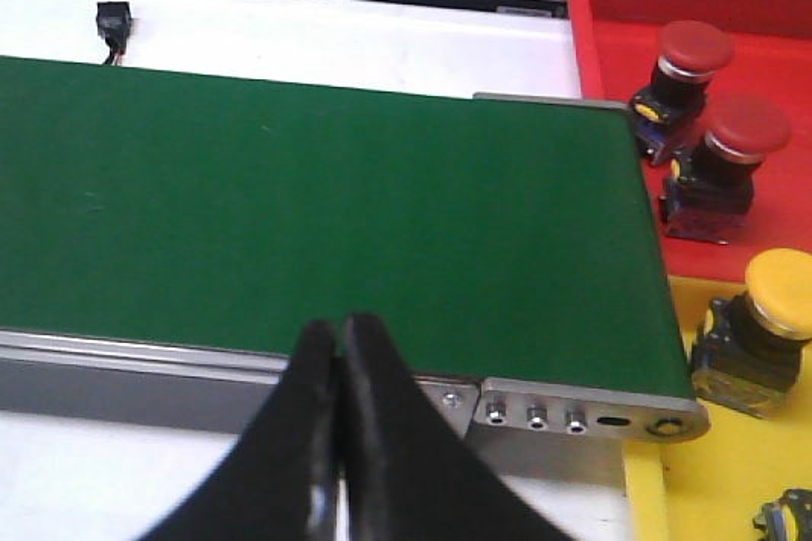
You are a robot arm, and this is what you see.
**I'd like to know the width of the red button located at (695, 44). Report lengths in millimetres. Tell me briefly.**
About 35 mm.

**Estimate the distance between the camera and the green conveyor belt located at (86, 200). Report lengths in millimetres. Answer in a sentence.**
I'd estimate 320 mm.

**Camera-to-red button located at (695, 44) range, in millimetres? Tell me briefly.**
387 mm from the camera.

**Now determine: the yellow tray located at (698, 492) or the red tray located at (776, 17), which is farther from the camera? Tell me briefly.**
The red tray, by depth.

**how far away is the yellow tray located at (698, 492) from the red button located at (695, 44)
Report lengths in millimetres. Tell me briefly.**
214 mm or so.

